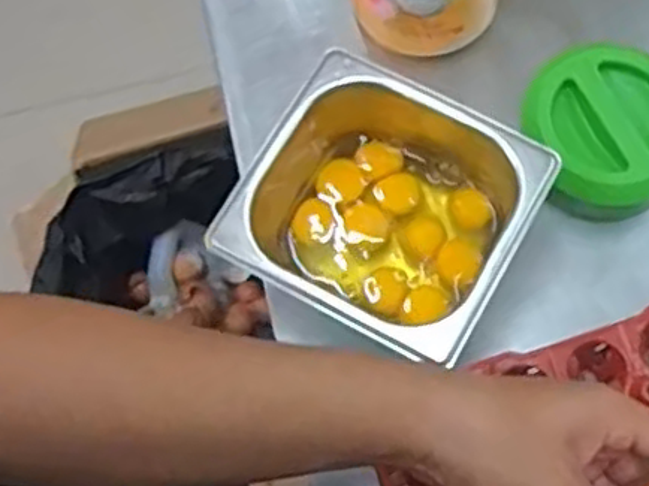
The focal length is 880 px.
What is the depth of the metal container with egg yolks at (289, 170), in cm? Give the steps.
Endpoints: (266, 142), (506, 272)
Real span: about 18.9 cm
Apparent span = sqrt((506 - 266)^2 + (272 - 142)^2) = 273 px
Distance = focal length * real span / apparent span = 880 * 18.9 / 273 = 60.9 cm
